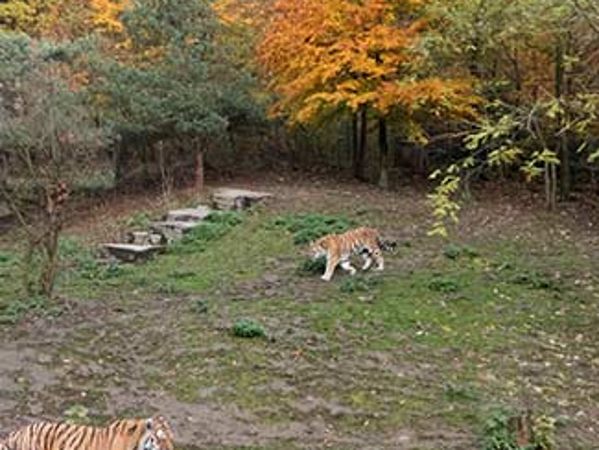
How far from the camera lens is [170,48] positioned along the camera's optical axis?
20.4m

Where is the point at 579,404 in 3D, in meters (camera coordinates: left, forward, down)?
(-3.25, 9.14, 2.09)

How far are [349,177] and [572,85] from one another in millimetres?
7082

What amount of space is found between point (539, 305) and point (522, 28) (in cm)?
622

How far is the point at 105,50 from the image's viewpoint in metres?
21.6

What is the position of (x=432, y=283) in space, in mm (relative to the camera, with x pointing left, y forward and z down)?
(-2222, 13197, 985)

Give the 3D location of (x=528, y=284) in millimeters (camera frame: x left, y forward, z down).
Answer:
(-3778, 13063, 1002)

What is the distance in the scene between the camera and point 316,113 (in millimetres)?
19911

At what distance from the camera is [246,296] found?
1334 centimetres

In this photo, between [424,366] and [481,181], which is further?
[481,181]

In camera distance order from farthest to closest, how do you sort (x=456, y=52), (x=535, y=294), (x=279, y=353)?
(x=456, y=52) > (x=535, y=294) > (x=279, y=353)

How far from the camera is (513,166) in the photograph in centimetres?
2266

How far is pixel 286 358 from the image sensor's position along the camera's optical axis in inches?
415

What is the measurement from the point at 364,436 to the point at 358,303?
13.4 ft

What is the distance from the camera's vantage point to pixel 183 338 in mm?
11339

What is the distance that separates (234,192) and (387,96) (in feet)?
15.9

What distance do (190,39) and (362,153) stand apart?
6.05 meters

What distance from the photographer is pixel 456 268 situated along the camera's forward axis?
14.1m

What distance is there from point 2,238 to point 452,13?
1231 centimetres

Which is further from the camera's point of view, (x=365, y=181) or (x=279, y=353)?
(x=365, y=181)

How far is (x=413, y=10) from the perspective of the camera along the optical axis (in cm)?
1888

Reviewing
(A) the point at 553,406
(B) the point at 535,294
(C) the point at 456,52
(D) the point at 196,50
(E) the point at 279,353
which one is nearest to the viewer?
(A) the point at 553,406

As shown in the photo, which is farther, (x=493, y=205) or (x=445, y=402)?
(x=493, y=205)
